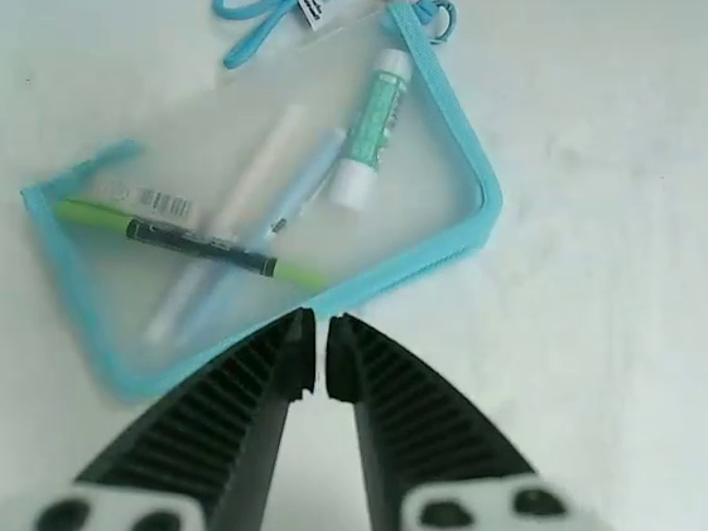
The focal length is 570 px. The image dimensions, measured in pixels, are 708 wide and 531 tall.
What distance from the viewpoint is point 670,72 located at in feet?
0.949

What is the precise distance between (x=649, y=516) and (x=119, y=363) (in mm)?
267

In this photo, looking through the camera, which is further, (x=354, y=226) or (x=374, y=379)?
(x=354, y=226)

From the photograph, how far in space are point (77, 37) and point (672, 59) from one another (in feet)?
1.050

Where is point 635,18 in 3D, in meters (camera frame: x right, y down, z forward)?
(0.146, -0.128, 0.294)

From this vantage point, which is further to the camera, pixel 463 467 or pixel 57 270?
pixel 57 270

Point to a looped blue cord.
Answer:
[218, 4]

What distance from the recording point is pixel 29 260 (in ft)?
1.005

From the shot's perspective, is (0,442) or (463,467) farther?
(0,442)

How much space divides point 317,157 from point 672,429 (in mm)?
218

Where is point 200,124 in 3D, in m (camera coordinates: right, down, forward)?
(-0.083, -0.077, 0.306)

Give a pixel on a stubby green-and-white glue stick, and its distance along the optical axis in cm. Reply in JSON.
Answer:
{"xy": [371, 125], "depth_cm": 29.7}

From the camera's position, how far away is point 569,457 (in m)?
0.273

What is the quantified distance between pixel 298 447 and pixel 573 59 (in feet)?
0.793

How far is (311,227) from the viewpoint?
29.6cm

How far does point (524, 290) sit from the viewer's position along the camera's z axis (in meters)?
0.284

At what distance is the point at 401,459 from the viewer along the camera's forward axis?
8.8 centimetres

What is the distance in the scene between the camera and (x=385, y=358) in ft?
0.382

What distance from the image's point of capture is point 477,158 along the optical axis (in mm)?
284
